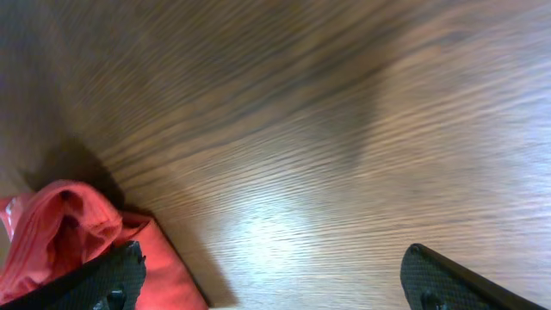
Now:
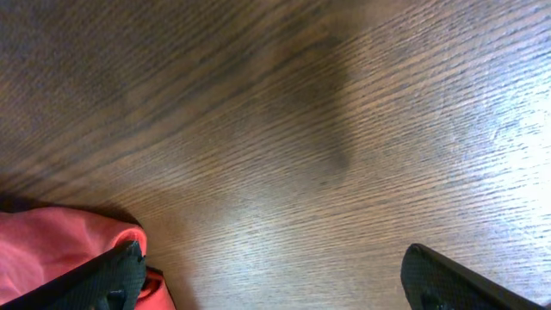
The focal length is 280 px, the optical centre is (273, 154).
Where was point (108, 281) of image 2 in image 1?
on the gripper
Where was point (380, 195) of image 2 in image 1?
[484, 209]
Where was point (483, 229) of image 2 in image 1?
out of view
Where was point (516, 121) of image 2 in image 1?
out of view
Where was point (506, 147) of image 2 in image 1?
out of view
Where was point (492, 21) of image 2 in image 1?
out of view
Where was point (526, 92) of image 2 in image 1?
out of view
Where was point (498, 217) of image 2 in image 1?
out of view
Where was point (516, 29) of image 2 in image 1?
out of view
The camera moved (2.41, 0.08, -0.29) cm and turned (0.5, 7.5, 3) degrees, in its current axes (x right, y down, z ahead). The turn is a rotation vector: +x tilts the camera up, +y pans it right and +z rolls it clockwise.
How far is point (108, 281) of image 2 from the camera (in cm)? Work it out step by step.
Match in image 1: it moves with the camera, so can't triangulate
Depth by eye ~ 7.5 cm
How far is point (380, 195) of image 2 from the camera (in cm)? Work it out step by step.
Match in image 1: (484, 209)
Lens distortion: small
Corrected for the turn = (484, 209) rotated by (-0.5, -7.5, -3) degrees = (434, 198)
Shift in x = 434 - 380 = 54 px
Pixels from centre = 434 - 273 = 161 px
Depth = (focal length * move right - pixels from centre * move ahead) / shift = (280 * 2.41 - 161 * (-0.29)) / 54 = (674.8 - (-46.69)) / 54 = 721.49 / 54 = 13.4 cm
